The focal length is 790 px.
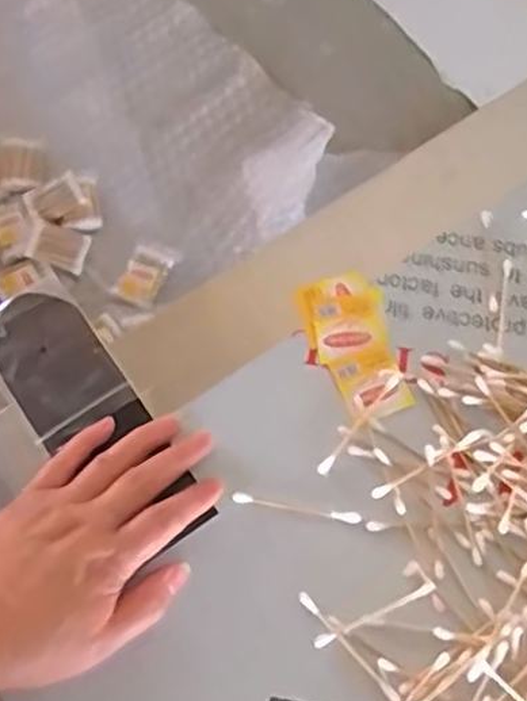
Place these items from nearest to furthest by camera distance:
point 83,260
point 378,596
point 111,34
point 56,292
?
1. point 378,596
2. point 56,292
3. point 83,260
4. point 111,34

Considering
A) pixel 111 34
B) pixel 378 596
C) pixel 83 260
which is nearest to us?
pixel 378 596

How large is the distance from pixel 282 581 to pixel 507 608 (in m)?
0.12

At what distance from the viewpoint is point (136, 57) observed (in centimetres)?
110.1

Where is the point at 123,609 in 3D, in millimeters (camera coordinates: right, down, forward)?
(-72, 133, 413)

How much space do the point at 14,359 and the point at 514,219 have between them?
0.33 meters

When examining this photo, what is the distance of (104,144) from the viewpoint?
1069mm

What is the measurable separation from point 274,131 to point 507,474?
720mm

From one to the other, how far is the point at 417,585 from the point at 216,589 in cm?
10.9

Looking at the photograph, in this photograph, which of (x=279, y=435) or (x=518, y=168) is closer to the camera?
(x=279, y=435)

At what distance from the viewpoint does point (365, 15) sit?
3.675ft

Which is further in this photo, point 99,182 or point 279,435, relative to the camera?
point 99,182

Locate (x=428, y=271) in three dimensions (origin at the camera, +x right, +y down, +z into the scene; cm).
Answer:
(10.6, -5.1, 50.6)

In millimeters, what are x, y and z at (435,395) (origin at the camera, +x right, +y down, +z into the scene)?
(102, 27, 474)

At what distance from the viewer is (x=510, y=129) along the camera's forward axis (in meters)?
0.54

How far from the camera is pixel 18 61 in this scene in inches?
38.53

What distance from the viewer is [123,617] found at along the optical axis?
0.41m

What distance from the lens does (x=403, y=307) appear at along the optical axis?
49.8 cm

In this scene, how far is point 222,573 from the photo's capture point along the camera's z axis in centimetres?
43.8

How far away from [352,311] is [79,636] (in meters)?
0.24

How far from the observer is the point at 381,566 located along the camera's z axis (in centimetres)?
44.0

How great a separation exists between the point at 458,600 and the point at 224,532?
0.431 feet

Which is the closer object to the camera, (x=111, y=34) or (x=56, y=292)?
(x=56, y=292)
